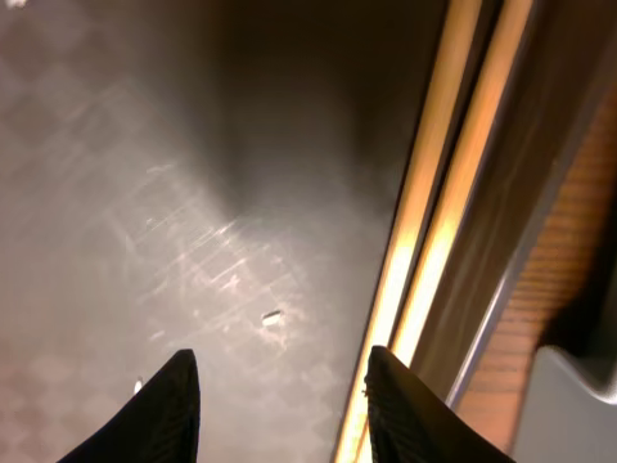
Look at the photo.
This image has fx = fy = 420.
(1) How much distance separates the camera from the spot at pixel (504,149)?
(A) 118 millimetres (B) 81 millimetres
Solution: A
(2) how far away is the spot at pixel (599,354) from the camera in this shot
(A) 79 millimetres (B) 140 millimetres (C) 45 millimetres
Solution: B
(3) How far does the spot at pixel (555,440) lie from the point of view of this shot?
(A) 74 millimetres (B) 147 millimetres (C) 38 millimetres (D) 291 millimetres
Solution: B
